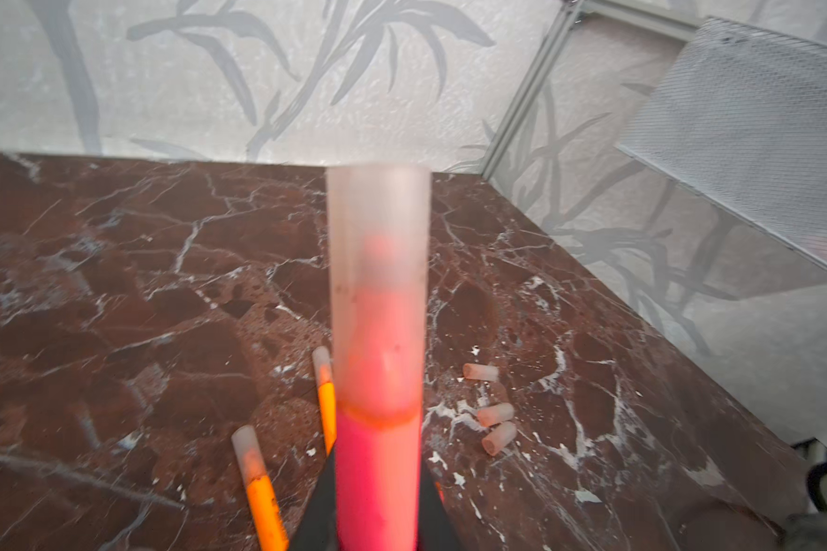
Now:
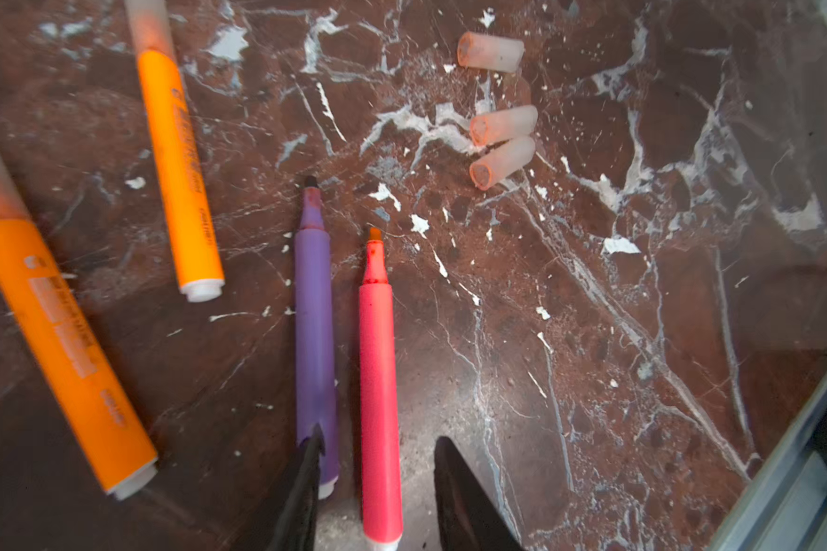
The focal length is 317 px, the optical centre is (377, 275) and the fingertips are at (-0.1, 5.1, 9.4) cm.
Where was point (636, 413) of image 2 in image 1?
out of view
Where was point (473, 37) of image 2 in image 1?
[471, 365]
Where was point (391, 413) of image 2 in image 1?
out of view
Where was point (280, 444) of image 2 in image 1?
out of view
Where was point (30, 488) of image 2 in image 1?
out of view
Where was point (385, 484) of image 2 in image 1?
out of view
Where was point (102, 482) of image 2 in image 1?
out of view
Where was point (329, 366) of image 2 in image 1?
out of view
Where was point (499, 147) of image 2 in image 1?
[496, 428]
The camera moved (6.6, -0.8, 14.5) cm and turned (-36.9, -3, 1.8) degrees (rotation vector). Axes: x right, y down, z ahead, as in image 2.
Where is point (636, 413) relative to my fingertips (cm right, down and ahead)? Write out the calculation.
In image 1: out of view, so can't triangulate
Depth by eye ≈ 17.6 cm
Right of the camera ≈ 14.4 cm
Down from the camera ≈ 7.2 cm
From the fingertips = (right, down, depth) - fingertips = (14.4, 7.2, 17.6) - (-0.1, 5.1, 9.4) = (14.5, 2.1, 8.2) cm
Between the fingers? no
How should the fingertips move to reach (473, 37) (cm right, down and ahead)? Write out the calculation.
In image 1: (471, 365)
Lens distortion: small, but non-square pixels can throw off triangulation
Depth by eye ≈ 17.8 cm
Right of the camera ≈ 5.4 cm
Down from the camera ≈ -12.5 cm
From the fingertips = (right, down, depth) - fingertips = (5.4, -12.5, 17.8) - (-0.1, 5.1, 9.4) = (5.5, -17.6, 8.4) cm
Between the fingers? no
